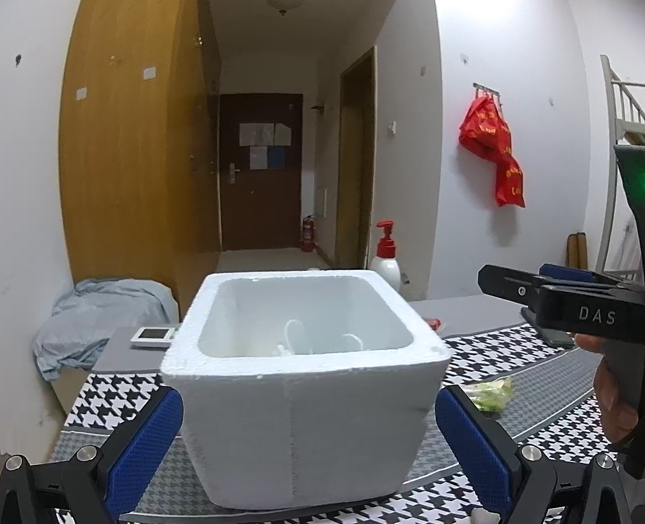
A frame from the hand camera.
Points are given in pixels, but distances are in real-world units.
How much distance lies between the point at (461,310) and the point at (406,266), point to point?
Around 47.0 in
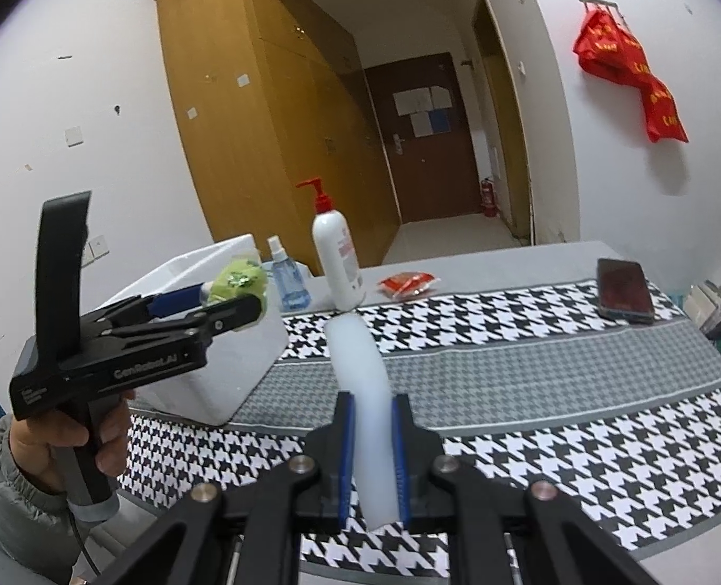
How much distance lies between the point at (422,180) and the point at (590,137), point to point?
Around 113.0 in
